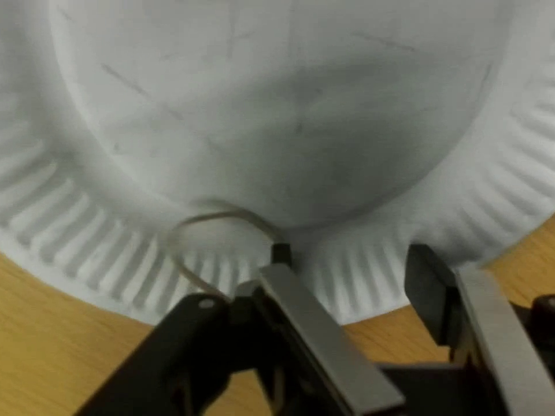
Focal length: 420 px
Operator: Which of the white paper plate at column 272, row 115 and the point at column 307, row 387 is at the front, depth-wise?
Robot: the point at column 307, row 387
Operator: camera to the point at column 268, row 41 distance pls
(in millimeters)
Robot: about 147 millimeters
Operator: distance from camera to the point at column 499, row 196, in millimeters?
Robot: about 155 millimeters
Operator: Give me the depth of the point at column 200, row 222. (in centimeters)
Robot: about 17 centimeters
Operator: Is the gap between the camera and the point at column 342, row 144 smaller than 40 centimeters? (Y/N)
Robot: Y
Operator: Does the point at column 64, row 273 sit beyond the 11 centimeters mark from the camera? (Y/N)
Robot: Y
